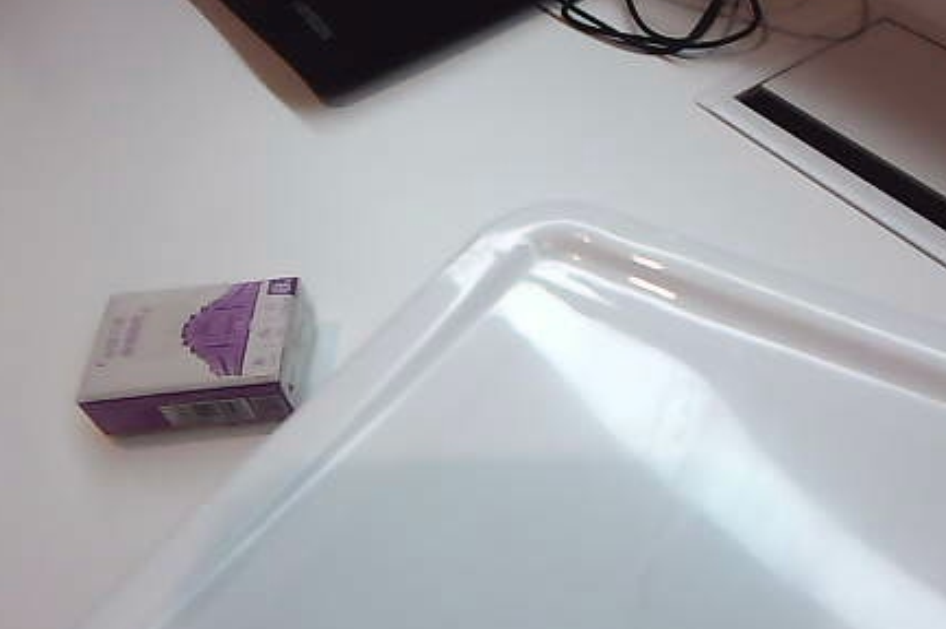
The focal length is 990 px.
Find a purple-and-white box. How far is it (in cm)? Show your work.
Location: (188, 357)
Edges: (89, 366), (311, 346)
Apparent span = sqrt((311 - 89)**2 + (366 - 346)**2) = 223 px
Physical span ~ 7.8 cm
Depth = focal length * physical span / apparent span = 990 * 7.8 / 223 = 34.6 cm
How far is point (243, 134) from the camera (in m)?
0.491
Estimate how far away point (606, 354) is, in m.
0.334
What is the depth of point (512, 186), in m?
0.440
